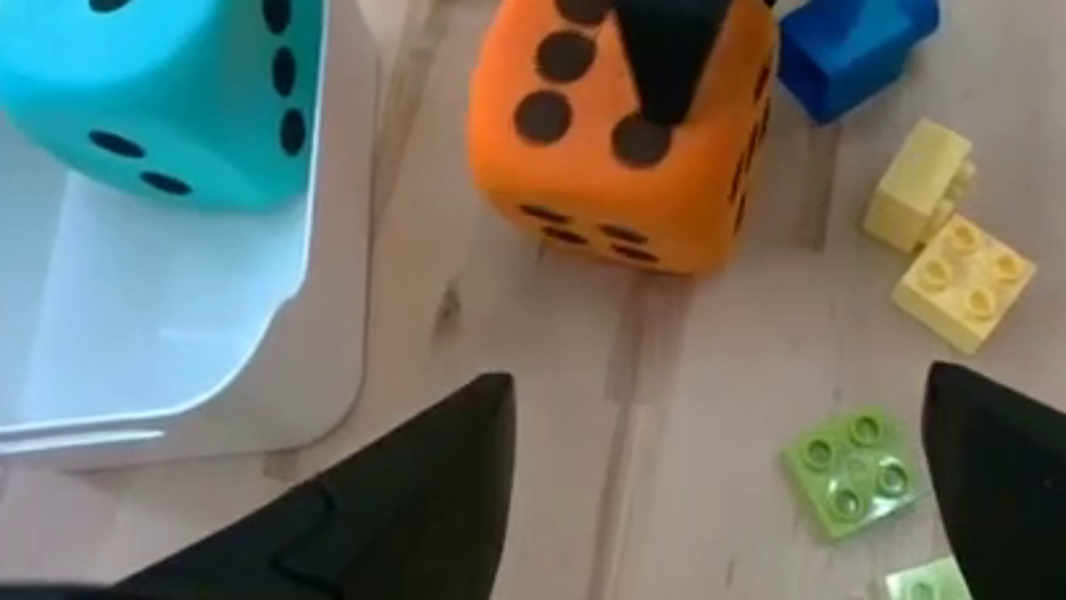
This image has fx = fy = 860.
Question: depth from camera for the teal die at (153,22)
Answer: 25.7 cm.

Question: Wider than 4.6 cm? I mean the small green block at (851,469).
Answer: No.

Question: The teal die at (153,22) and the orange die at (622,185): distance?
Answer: 15.3 cm.

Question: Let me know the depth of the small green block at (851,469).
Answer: 25.1 cm.

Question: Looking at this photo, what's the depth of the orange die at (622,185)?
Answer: 23.7 cm.

